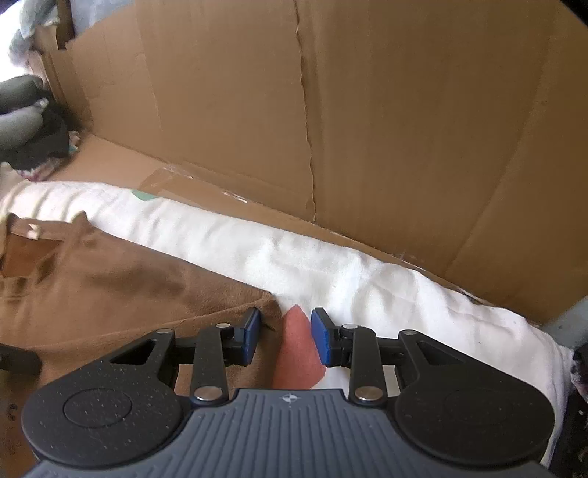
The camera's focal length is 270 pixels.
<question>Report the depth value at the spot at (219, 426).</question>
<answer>Somewhere near 1.8 in.</answer>
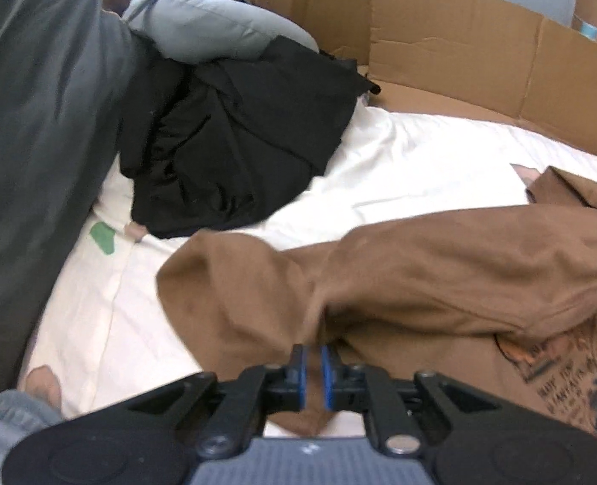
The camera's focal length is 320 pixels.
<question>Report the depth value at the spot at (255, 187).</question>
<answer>Somewhere near 11.8 in.</answer>
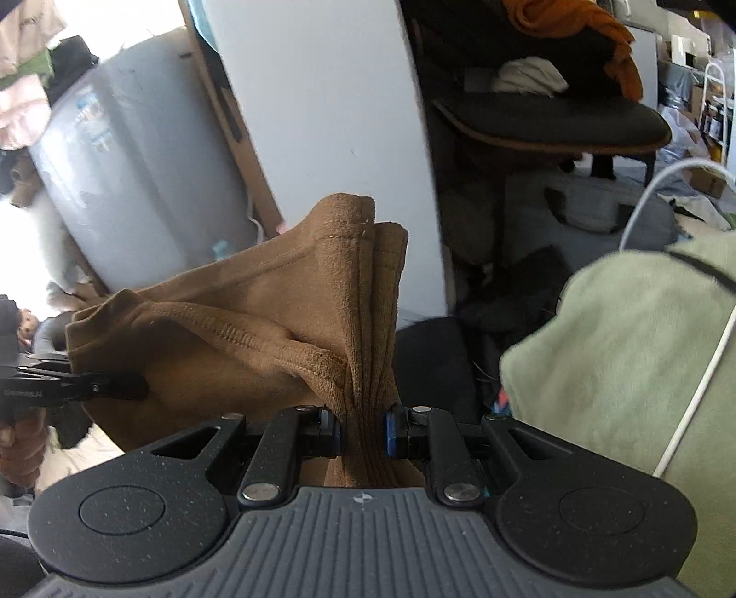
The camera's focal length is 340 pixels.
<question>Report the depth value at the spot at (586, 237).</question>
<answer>Somewhere near 23.2 in.</answer>
